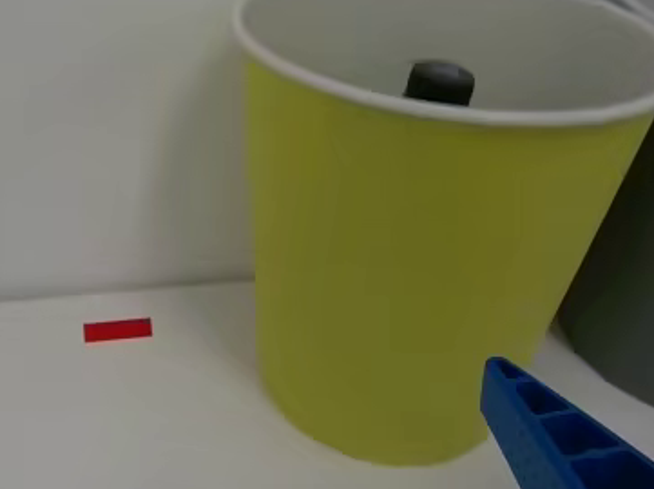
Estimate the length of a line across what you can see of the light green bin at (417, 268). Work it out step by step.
Actual span ≈ 16.8 cm
Edge pixels: (252, 216), (604, 216)
Apparent span = 604 − 252 = 352 px
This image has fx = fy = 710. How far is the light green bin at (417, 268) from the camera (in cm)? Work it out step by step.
Depth = focal length × actual span / apparent span = 710 × 16.8 / 352 = 33.9 cm
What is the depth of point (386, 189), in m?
0.291
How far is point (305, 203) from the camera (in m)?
0.323
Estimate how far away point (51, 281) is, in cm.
50.9
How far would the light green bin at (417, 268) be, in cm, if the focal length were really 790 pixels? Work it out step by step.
Depth = focal length × actual span / apparent span = 790 × 16.8 / 352 = 37.7 cm
